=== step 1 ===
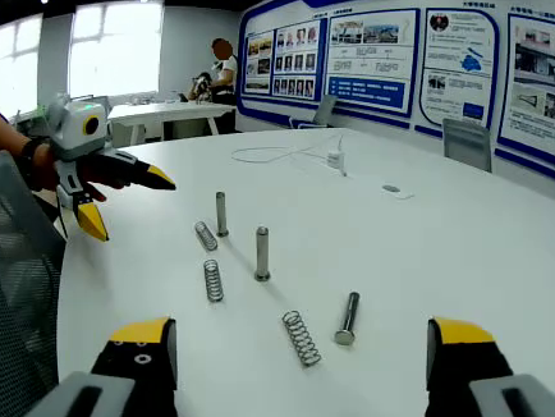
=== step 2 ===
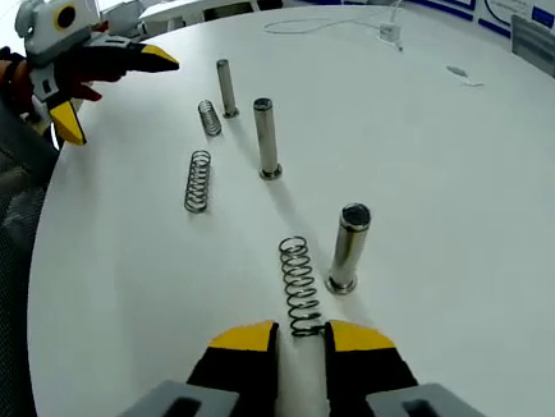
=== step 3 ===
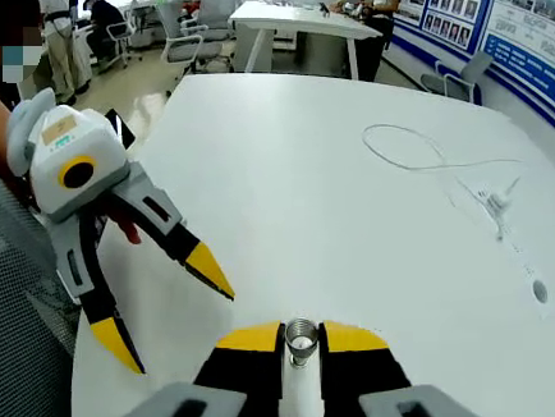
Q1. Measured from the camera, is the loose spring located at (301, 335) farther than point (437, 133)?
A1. No

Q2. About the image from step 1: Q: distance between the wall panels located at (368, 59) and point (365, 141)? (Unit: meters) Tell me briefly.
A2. Somewhere around 1.831 m.

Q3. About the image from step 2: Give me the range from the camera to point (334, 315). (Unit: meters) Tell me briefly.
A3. Roughly 0.126 m.

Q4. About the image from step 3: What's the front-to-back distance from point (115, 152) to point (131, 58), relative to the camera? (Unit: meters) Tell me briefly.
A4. Close to 3.181 m.

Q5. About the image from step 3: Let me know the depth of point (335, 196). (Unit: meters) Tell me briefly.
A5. I'd say 0.359 m.

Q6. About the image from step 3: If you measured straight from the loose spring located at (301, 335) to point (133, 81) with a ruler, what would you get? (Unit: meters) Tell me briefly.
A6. Around 3.439 m.

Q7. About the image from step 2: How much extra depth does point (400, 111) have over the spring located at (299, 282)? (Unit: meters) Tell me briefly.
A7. Around 0.105 m deeper.

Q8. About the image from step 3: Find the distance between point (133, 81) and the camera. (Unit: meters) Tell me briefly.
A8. Looks like 2.633 m.

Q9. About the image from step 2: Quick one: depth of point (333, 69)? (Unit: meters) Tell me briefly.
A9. Somewhere near 0.324 m.

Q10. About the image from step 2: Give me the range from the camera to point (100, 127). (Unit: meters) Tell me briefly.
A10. I'd say 0.285 m.

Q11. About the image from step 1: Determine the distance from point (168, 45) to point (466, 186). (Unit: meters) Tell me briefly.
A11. Looks like 4.797 m.

